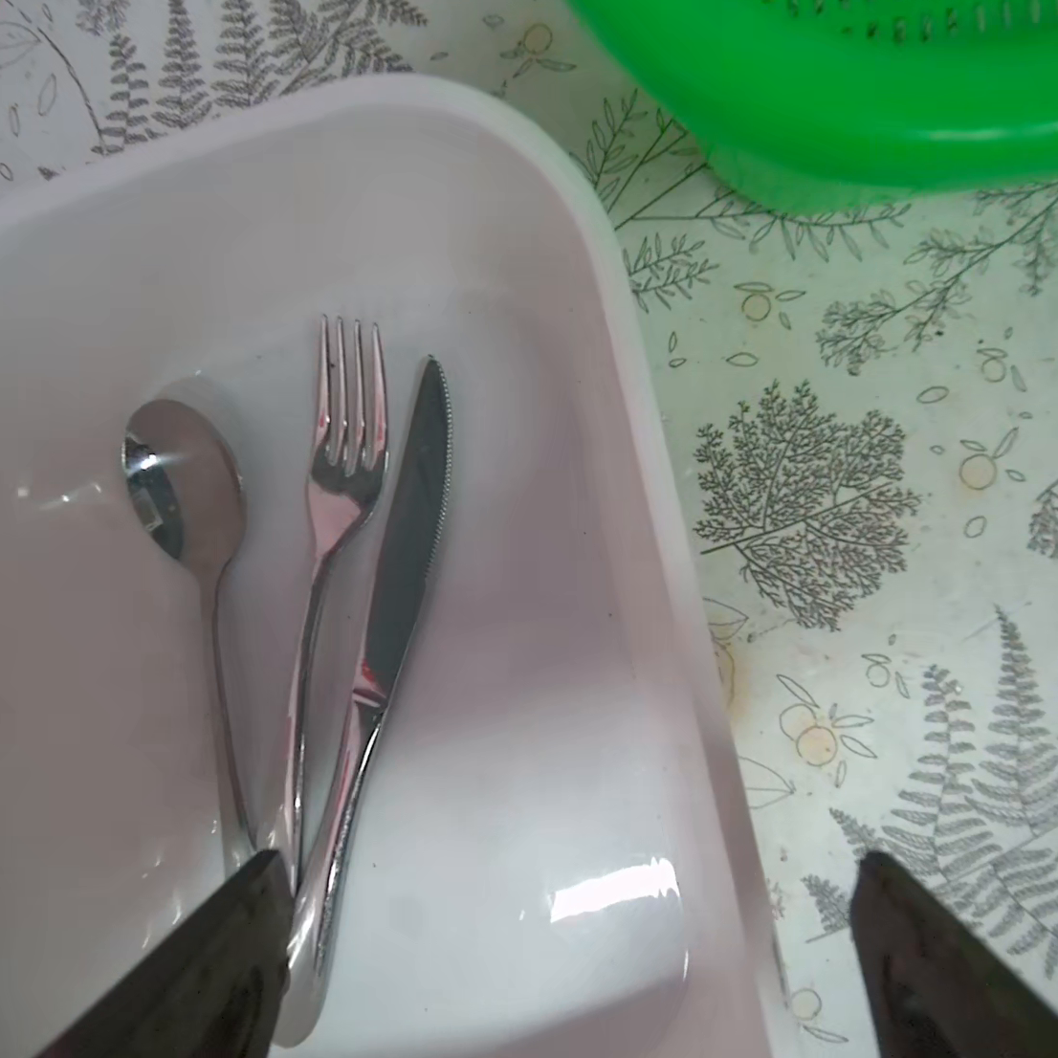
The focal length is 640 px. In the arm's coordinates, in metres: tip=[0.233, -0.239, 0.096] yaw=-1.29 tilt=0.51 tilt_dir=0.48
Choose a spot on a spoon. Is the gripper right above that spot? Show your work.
Spoon: pixel (183, 504)
Spot straight below the gripper: (600, 722)
Offset right in the image: about -0.120 m
Offset up in the image: about 0.059 m
Image right, in the arm's axes = (cos(yaw), sin(yaw)) = (cos(-1.29), sin(-1.29)) = (0.277, -0.961)
Image up, in the arm's axes = (-sin(yaw), cos(yaw)) = (0.961, 0.277)
Move = offset right * image right + offset up * image up = -0.120 * (0.277, -0.961) + 0.059 * (0.961, 0.277) = (0.023, 0.132) m
New position = tip + move = (0.233, -0.239) + (0.023, 0.132) = (0.256, -0.107) m
Length of the move = sqrt(0.023^2 + 0.132^2) = 0.134 m
Lined up (within 0.02 m)? 0.134 >= 0.02, so no
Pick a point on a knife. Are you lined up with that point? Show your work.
Knife: pixel (411, 534)
Spot straight below the gripper: (600, 722)
Offset right in the image: about -0.052 m
Offset up in the image: about 0.049 m
Image right, in the arm's axes = (cos(yaw), sin(yaw)) = (cos(-1.29), sin(-1.29)) = (0.277, -0.961)
Image up, in the arm's axes = (-sin(yaw), cos(yaw)) = (0.961, 0.277)
Move = offset right * image right + offset up * image up = -0.052 * (0.277, -0.961) + 0.049 * (0.961, 0.277) = (0.033, 0.064) m
New position = tip + move = (0.233, -0.239) + (0.033, 0.064) = (0.266, -0.175) m
Length of the move = sqrt(0.033^2 + 0.064^2) = 0.072 m
Lined up (within 0.02 m)? 0.072 >= 0.02, so no
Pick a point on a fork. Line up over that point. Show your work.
Fork: pixel (343, 436)
Spot straight below the gripper: (600, 722)
Offset right in the image: about -0.074 m
Offset up in the image: about 0.076 m
Image right, in the arm's axes = (cos(yaw), sin(yaw)) = (cos(-1.29), sin(-1.29)) = (0.277, -0.961)
Image up, in the arm's axes = (-sin(yaw), cos(yaw)) = (0.961, 0.277)
Move = offset right * image right + offset up * image up = -0.074 * (0.277, -0.961) + 0.076 * (0.961, 0.277) = (0.053, 0.092) m
New position = tip + move = (0.233, -0.239) + (0.053, 0.092) = (0.286, -0.147) m
Length of the move = sqrt(0.053^2 + 0.092^2) = 0.106 m
Lined up before moving (within 0.02 m)? 0.106 >= 0.02, so no
